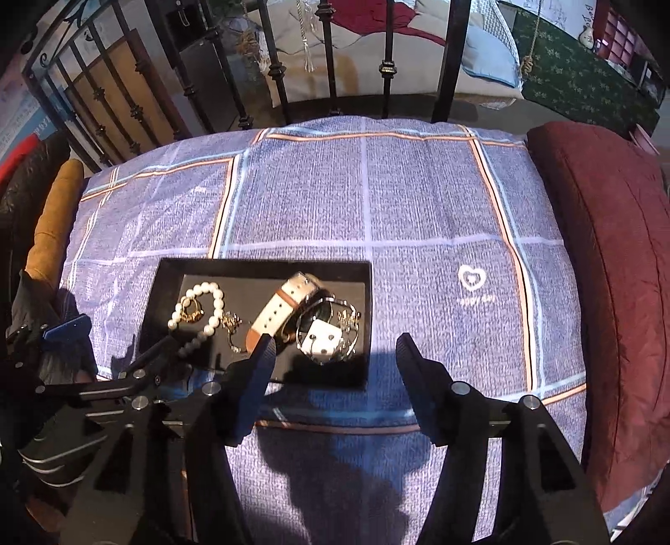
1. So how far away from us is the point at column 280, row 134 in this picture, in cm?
30 cm.
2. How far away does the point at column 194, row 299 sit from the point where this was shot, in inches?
9 in.
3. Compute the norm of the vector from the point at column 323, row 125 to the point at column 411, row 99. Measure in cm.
77 cm.
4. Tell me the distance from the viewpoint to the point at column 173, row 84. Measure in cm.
49 cm.
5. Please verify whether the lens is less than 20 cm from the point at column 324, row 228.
No.
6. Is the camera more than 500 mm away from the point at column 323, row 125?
No.
